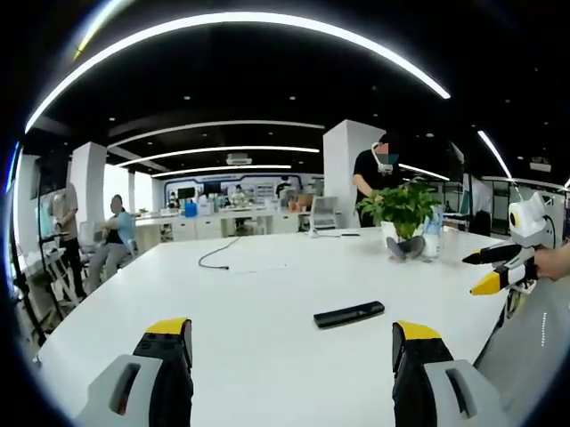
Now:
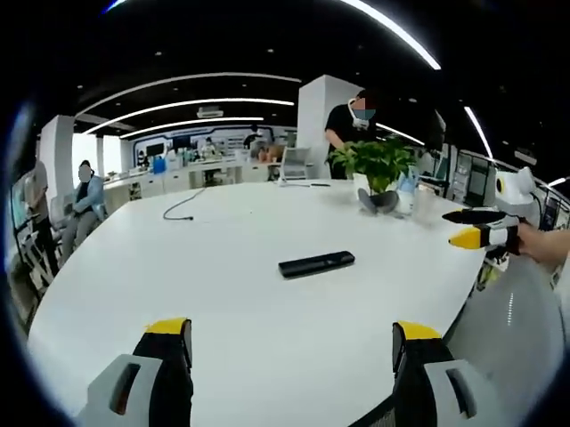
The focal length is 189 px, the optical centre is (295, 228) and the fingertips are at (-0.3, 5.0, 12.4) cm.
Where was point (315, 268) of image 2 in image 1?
[347, 318]
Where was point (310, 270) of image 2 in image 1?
[343, 321]
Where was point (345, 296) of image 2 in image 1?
[374, 344]
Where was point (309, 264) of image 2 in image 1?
[342, 315]
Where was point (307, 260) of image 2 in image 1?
[340, 311]
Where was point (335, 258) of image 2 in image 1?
[366, 308]
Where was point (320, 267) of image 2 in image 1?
[352, 317]
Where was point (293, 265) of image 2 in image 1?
[327, 316]
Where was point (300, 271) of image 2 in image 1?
[333, 322]
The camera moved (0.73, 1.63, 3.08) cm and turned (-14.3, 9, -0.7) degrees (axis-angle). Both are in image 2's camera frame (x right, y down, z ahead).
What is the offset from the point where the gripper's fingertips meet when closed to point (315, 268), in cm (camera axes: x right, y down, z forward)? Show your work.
In image 1: (347, 318)
Lens distortion: too large to triangulate
Estimated depth ≈ 33.2 cm
Right of the camera ≈ 3.7 cm
Down from the camera ≈ 7.1 cm
From the fingertips = (right, down, depth) - fingertips = (3.7, 7.1, 33.2) - (-0.3, 5.0, 12.4) = (4.0, 2.1, 20.8) cm
Would the fingertips close on that exact spot? no
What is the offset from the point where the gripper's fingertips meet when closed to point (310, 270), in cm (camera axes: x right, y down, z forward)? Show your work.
In image 1: (343, 321)
Lens distortion: too large to triangulate
Estimated depth ≈ 32.9 cm
Right of the camera ≈ 2.7 cm
Down from the camera ≈ 7.6 cm
From the fingertips = (right, down, depth) - fingertips = (2.7, 7.6, 32.9) - (-0.3, 5.0, 12.4) = (3.0, 2.6, 20.5) cm
Would the fingertips close on that exact spot? no
